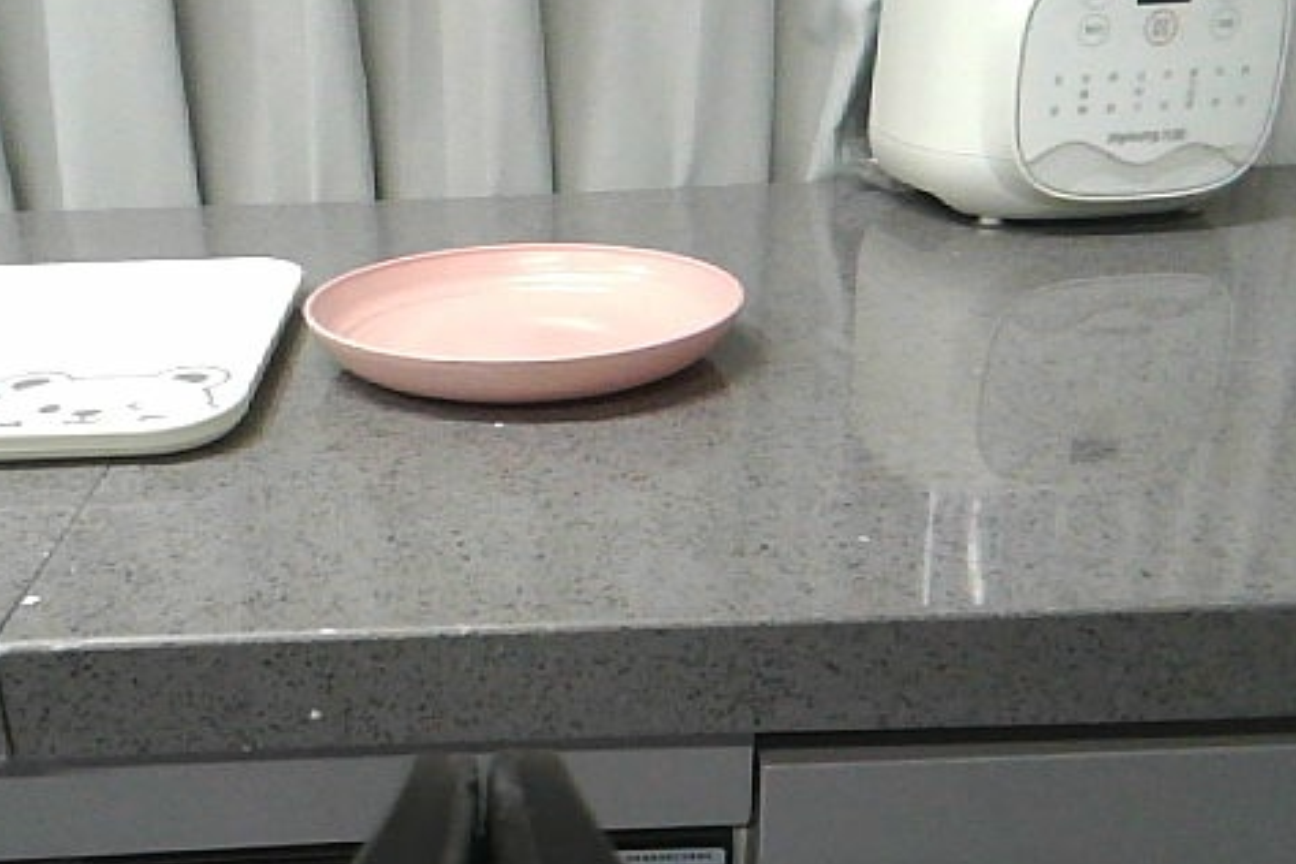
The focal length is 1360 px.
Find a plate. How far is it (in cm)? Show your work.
Position in the image: (507, 324)
Opposite edges: (310, 322), (728, 322)
Apparent size = 728 - 310 = 418 px
Actual size ≈ 18.9 cm
Depth = focal length · actual size / apparent size = 1360 · 18.9 / 418 = 61.5 cm
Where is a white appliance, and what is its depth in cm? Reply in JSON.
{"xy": [1078, 58], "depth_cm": 74.2}
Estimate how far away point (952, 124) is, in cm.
80.0
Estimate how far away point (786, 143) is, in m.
0.981
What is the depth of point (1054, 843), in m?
0.438
